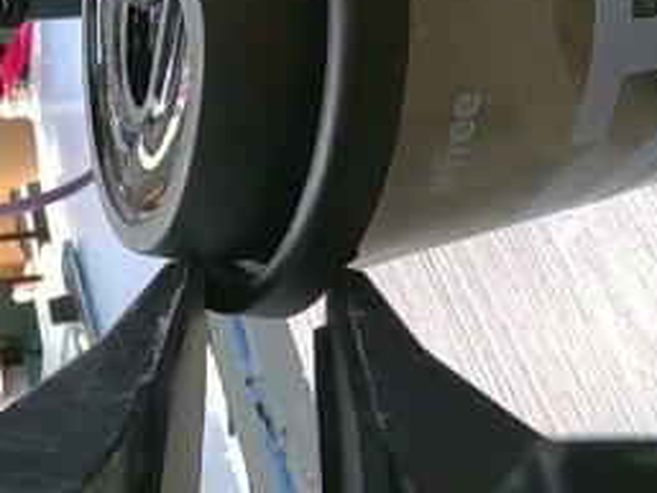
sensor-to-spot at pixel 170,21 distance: 13.4 cm
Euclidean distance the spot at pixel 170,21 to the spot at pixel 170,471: 7.0 cm
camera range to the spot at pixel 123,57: 15.7 cm
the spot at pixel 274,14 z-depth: 11.2 cm
